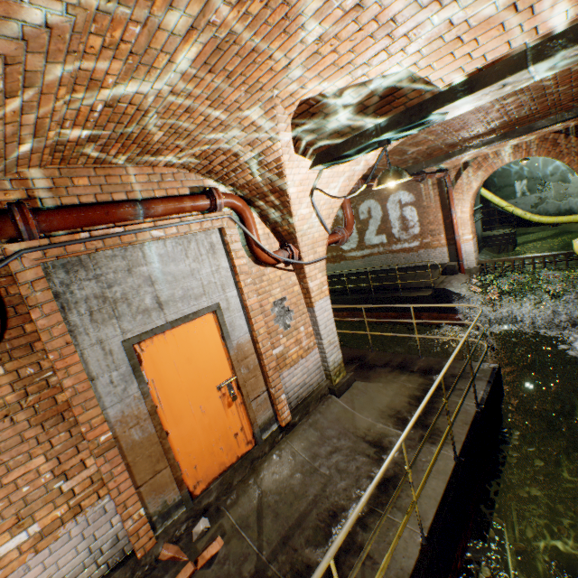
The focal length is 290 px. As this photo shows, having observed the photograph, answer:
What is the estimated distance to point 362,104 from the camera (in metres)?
2.75

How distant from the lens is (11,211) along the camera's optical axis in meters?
2.48

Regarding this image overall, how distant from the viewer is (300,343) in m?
5.15

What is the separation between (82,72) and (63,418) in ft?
9.61

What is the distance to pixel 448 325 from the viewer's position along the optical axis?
10797mm

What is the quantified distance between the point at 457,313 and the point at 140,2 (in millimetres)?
11662

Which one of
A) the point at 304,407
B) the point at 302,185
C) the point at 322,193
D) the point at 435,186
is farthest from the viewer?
the point at 435,186

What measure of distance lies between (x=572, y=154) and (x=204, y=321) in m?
12.1

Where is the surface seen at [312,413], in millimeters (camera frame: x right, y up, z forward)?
(403, -2172, 5055)

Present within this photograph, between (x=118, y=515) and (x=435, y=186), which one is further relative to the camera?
(x=435, y=186)

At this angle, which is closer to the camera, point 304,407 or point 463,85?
point 463,85

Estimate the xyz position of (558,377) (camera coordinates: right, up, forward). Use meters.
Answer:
(8.62, -2.82, 9.24)

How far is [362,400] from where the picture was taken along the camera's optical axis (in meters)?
5.38

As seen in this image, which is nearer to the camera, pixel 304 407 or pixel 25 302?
pixel 25 302

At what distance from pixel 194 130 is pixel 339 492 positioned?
4643 millimetres

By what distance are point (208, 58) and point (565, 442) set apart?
1301 centimetres

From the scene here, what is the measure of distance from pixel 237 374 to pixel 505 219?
70.4ft

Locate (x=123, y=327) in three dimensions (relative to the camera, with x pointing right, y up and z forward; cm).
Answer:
(-179, -42, 313)

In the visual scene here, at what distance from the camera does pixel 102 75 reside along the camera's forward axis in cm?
180

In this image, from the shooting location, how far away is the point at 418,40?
2.05 meters

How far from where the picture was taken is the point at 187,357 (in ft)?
11.9

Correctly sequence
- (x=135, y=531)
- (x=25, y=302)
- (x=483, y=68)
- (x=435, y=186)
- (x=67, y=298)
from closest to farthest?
(x=483, y=68)
(x=25, y=302)
(x=67, y=298)
(x=135, y=531)
(x=435, y=186)

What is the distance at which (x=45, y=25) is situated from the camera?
51.9 inches
